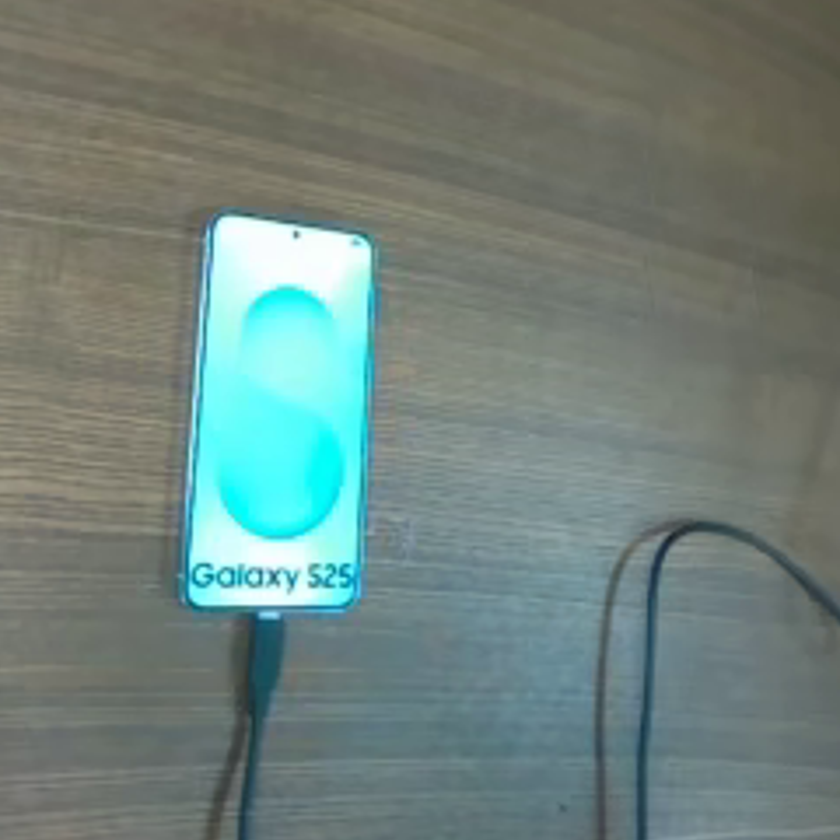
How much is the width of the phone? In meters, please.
0.069
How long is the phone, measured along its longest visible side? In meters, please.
0.146
